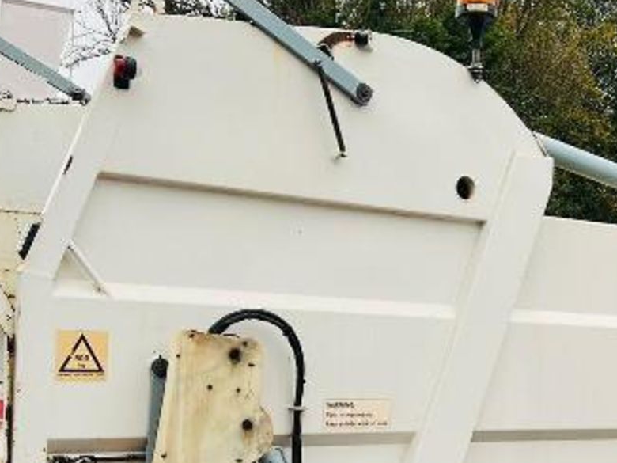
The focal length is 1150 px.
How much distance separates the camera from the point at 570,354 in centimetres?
440

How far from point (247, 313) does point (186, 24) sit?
95 cm

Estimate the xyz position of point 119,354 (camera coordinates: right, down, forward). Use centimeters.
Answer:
(-59, 39, 372)

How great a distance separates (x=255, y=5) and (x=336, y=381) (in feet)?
4.21

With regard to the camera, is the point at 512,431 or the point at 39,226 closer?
the point at 39,226

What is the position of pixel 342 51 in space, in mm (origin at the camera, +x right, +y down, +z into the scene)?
(124, -625, 4132)

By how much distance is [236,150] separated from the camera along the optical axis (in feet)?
12.9

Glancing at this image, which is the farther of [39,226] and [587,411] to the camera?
[587,411]

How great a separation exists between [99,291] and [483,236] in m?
1.42

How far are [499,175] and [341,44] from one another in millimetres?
765

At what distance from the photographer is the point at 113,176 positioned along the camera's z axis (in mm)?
3758

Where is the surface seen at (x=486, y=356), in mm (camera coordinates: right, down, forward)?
(649, 457, 4180)

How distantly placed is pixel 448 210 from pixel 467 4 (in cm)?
77

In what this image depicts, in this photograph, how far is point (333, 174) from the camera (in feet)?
13.3

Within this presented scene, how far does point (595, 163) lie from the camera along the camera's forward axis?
4.77 metres

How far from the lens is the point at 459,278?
4.24 metres

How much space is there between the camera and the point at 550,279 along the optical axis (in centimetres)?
440

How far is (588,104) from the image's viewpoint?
18.1 m

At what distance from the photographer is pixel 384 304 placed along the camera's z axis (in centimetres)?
412

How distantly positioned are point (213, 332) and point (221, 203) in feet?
1.46
